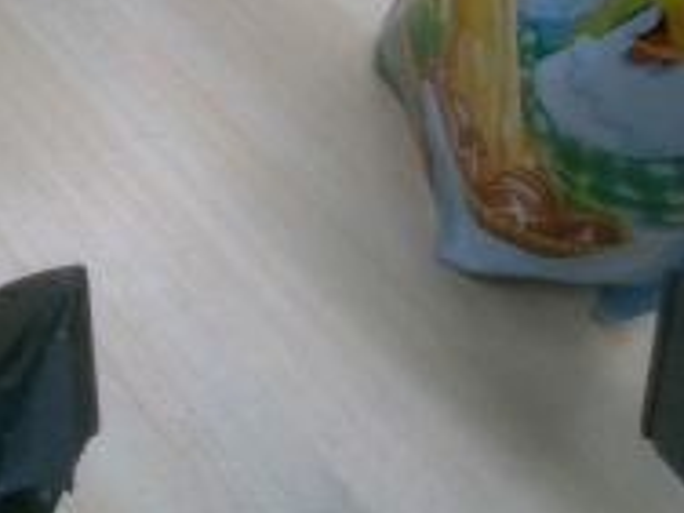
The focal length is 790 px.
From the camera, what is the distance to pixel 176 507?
14.0 centimetres

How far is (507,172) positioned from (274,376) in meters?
0.061

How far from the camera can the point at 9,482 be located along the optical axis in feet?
0.227

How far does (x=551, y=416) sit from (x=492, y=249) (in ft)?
0.121

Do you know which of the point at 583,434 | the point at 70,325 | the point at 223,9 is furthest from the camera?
the point at 223,9

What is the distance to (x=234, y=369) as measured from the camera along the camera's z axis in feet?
0.518

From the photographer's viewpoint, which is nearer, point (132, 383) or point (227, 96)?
point (132, 383)

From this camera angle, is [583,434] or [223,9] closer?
[583,434]

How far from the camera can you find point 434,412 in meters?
0.162

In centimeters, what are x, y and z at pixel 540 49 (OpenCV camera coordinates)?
(3.4, -3.6, 13.9)

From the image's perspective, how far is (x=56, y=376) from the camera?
3.20 inches

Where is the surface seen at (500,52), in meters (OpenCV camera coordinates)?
(0.029, -0.038, 0.148)

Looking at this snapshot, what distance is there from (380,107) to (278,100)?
0.027 m

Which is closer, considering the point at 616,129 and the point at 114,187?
the point at 616,129

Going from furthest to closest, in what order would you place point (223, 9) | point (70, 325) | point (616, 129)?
point (223, 9) > point (616, 129) > point (70, 325)

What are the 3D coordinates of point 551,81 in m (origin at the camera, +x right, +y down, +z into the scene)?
(0.035, -0.030, 0.136)

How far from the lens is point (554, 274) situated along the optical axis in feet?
0.542

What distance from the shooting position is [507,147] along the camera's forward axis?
0.151 metres

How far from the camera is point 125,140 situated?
7.30 inches

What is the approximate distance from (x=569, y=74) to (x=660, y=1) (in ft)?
0.065

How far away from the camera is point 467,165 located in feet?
0.538

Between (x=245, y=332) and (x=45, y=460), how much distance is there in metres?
0.086

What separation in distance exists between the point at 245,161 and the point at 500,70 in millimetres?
67
